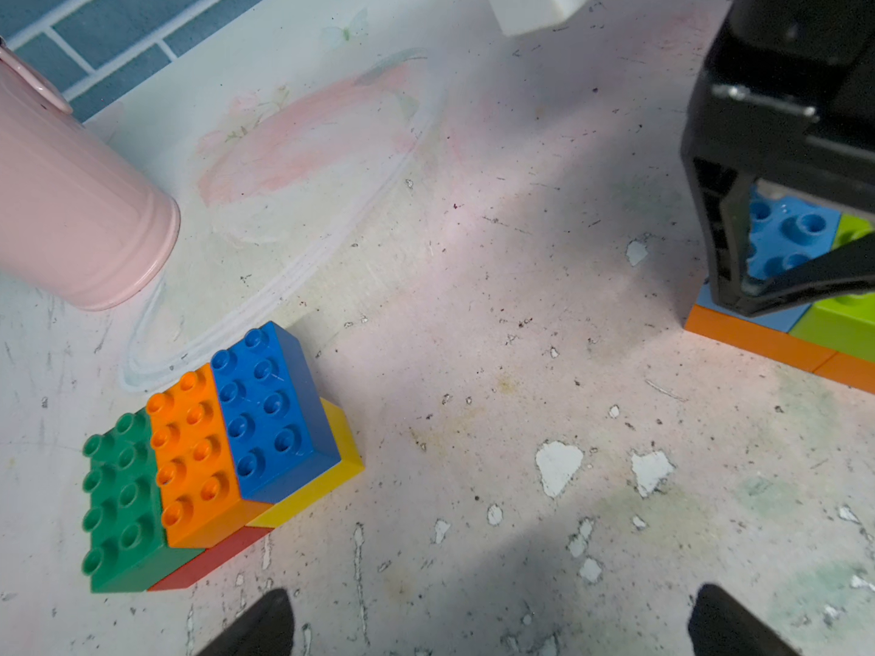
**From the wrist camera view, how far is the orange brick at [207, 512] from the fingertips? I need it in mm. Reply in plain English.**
Something like 120mm.

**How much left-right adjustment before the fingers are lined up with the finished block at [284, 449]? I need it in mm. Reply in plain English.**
Approximately 77mm left.

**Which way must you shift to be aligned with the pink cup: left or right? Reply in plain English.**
I'd say left.

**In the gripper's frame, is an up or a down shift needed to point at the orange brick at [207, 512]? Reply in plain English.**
Shift down.

